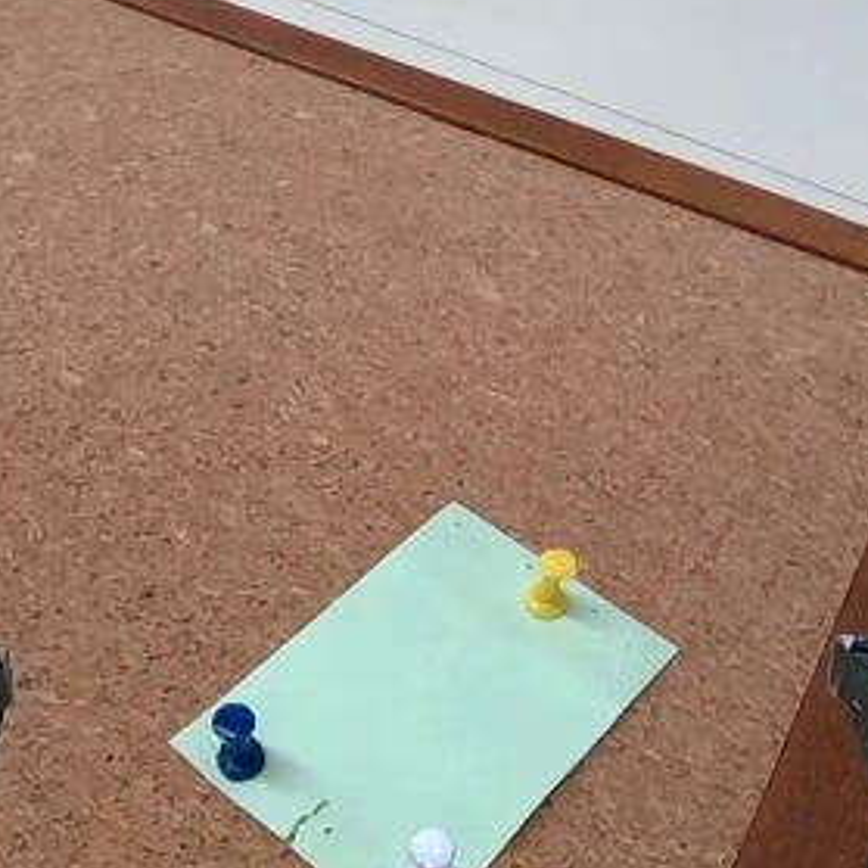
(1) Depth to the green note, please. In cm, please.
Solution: 20.2 centimeters
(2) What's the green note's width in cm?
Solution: 4.9 centimeters
